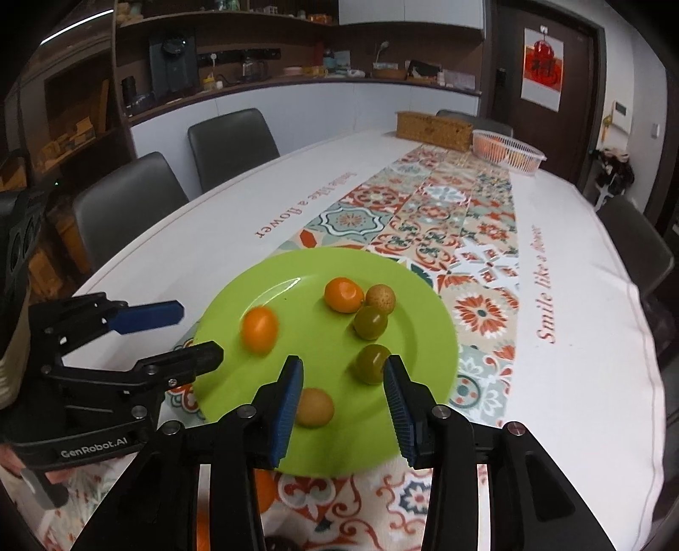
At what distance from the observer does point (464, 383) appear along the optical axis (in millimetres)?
185

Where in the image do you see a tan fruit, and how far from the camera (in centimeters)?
(381, 298), 21.6 centimeters

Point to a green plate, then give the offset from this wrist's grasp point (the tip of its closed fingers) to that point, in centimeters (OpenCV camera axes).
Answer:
(238,297), offset (-10.1, -3.1, 10.5)

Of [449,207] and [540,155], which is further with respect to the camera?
[540,155]

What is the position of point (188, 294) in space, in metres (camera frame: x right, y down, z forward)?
(-0.178, 0.003, 0.263)

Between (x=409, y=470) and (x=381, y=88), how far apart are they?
6.490ft

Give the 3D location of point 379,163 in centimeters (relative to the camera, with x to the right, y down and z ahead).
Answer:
(8.3, -29.9, 55.3)

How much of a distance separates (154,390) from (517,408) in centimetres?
24.3

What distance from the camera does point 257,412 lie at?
0.07 m

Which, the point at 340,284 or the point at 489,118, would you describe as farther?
the point at 489,118

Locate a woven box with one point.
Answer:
[433, 125]

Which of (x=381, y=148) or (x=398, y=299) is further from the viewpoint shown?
(x=381, y=148)

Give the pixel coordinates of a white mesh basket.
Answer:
[507,151]

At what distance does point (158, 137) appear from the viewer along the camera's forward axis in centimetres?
63.5

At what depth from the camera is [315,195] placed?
424 mm

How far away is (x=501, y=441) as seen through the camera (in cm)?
6.3

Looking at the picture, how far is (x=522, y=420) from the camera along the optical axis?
0.508 ft

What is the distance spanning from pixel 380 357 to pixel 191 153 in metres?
1.04

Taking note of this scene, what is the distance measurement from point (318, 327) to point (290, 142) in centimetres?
129.2

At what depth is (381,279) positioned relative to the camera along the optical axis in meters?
0.25

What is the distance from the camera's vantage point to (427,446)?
0.07 metres
